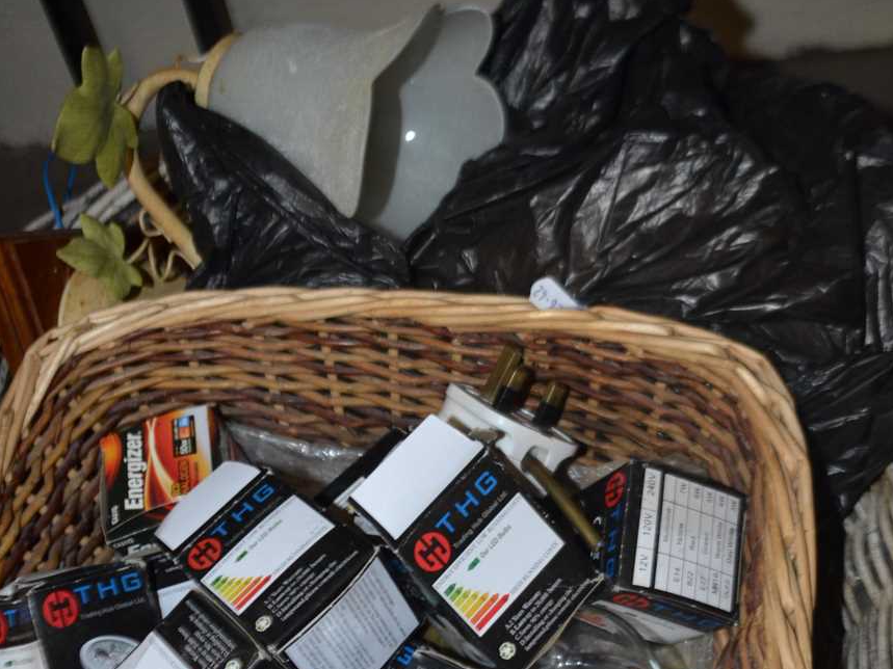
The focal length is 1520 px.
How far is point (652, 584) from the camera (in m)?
0.497
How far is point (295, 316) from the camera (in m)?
0.538
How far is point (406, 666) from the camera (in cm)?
50.9
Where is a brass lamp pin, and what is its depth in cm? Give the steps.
Location: (561, 499)
Edge pixels: (526, 454), (598, 545)
Size in the image = √((598 − 526)² + (545 − 454)²) = 116 px
Real size ≈ 4.0 cm
Distance from the camera = focal length × real size / size in the image = 1520 × 4.0 / 116 = 52.4 cm
